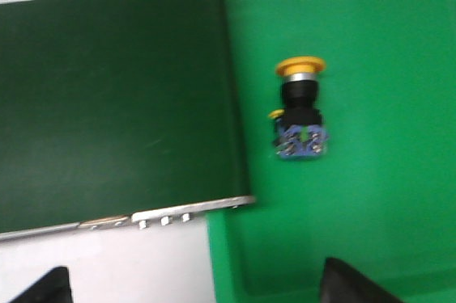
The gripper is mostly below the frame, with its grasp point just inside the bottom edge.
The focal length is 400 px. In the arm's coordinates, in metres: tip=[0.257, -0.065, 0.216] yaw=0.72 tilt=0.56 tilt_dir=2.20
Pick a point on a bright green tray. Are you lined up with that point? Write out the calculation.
Bright green tray: pixel (372, 205)
Where the gripper would land: (188, 274)
Offset right in the image ≈ 0.153 m
Offset up in the image ≈ 0.053 m
Image right, in the arm's axes = (cos(yaw), sin(yaw)) = (cos(0.72), sin(0.72)) = (0.752, 0.659)
Image up, in the arm's axes = (-sin(yaw), cos(yaw)) = (-0.659, 0.752)
Move = offset right × image right + offset up × image up = 0.153 × (0.752, 0.659) + 0.053 × (-0.659, 0.752) = (0.080, 0.141) m
New position = tip + move = (0.257, -0.065) + (0.080, 0.141) = (0.337, 0.076) m
Distance to move = √(0.080² + 0.141²) = 0.162 m
Lined up (within 0.02 m)? 0.162 ≥ 0.02, so no
